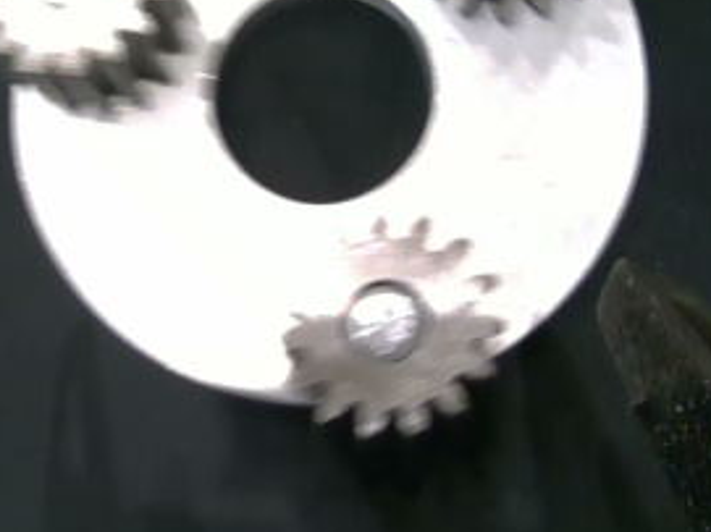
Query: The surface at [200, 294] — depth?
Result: 185 millimetres
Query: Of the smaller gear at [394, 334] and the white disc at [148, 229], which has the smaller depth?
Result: the smaller gear
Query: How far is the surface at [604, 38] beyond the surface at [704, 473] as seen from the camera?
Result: 92 millimetres
